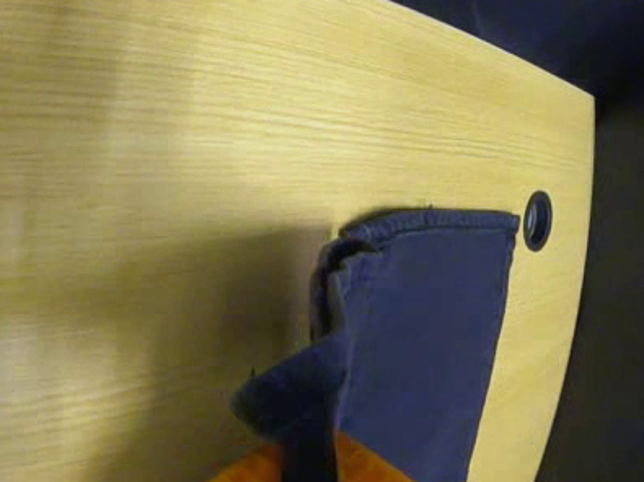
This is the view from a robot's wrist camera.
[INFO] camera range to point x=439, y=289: 361 millimetres
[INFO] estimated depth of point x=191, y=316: 251 millimetres
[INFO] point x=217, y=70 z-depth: 237 millimetres
